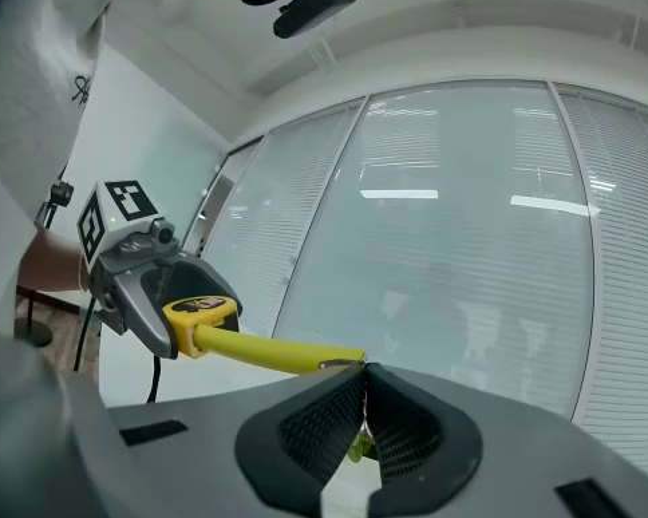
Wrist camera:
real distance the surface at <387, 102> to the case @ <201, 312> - 53.1 in
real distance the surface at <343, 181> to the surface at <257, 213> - 24.3 in
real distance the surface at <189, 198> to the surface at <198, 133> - 30.4 in
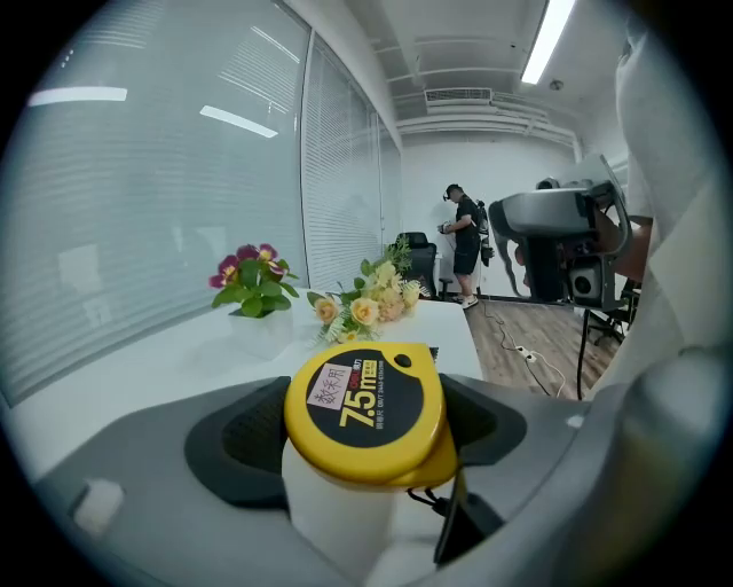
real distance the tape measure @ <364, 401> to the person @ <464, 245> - 88.9 in
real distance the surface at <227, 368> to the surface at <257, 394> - 7.4 in
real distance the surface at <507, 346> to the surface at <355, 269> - 63.1 in
